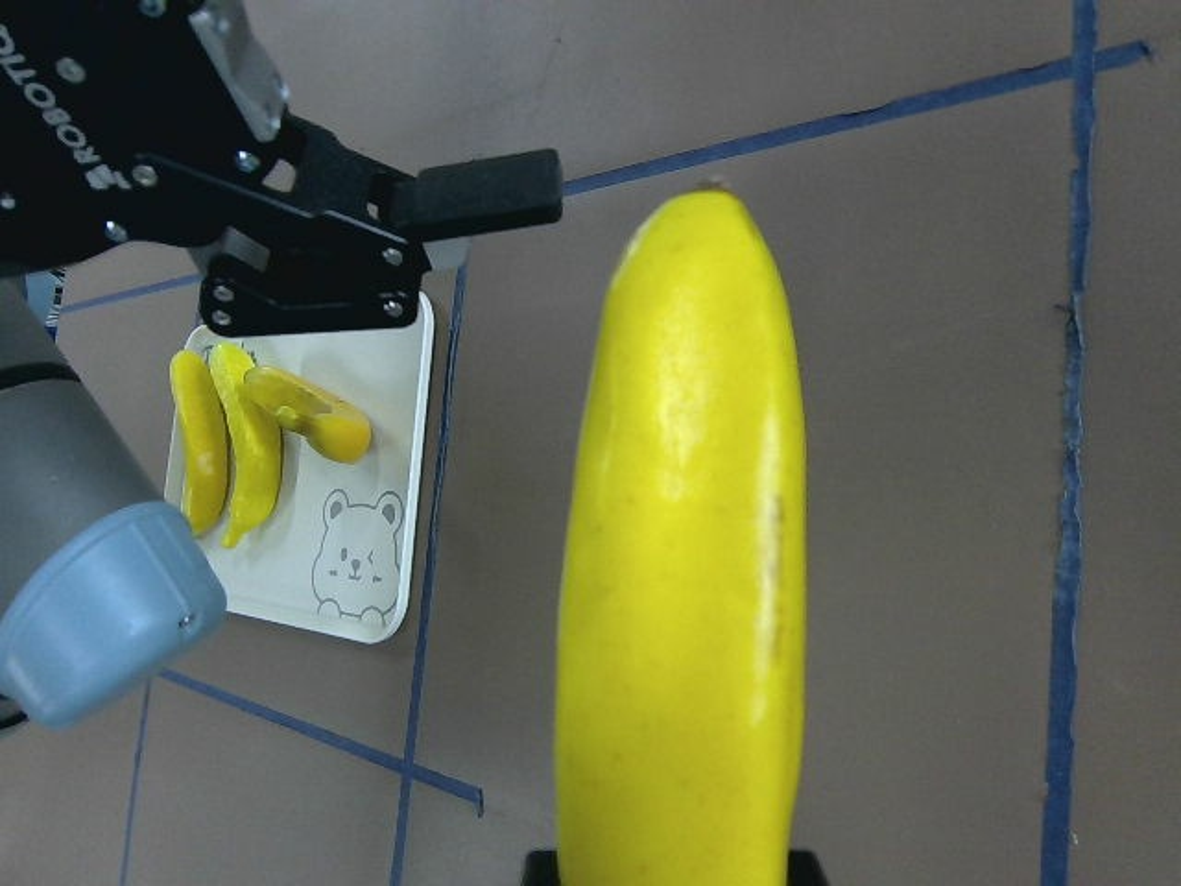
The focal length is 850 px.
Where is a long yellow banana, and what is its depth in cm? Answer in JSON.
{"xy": [678, 737], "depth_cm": 12.0}
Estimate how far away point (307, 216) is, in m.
0.244
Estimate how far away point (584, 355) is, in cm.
54.0
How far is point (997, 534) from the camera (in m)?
0.373
